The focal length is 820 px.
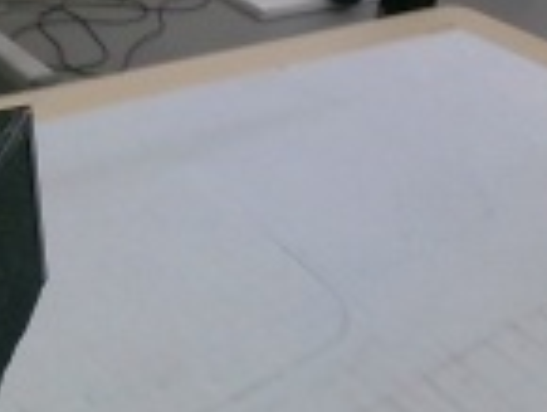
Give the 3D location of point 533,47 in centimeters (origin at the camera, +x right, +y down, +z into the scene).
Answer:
(21.7, -13.3, 67.6)

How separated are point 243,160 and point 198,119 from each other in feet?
0.177

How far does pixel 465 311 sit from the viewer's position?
0.378m

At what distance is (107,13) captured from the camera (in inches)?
90.85

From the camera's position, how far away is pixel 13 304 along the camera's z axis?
0.091m

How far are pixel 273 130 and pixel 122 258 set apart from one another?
0.154 metres

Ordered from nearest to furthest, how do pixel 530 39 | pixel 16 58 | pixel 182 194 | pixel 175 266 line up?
1. pixel 175 266
2. pixel 182 194
3. pixel 530 39
4. pixel 16 58

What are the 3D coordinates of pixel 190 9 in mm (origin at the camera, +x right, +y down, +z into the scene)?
(-248, -587, 2395)

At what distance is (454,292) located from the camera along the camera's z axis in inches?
15.25

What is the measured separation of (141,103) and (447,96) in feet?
0.699

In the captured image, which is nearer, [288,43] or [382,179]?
[382,179]

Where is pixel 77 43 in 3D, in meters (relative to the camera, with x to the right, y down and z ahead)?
(-0.513, -0.425, 2.100)

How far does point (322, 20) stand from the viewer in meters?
2.392

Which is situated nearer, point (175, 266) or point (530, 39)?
point (175, 266)

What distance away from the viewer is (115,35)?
2.174 m

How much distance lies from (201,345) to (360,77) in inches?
11.52

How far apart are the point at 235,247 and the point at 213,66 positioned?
221 millimetres

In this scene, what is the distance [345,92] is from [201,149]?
0.132 meters

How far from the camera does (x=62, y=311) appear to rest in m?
0.348

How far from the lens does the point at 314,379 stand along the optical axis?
33.2 centimetres

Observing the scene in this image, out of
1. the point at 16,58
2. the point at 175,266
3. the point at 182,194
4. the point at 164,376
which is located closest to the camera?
the point at 164,376

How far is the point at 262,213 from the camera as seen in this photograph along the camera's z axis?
1.389 feet

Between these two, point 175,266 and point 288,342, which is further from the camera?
point 175,266
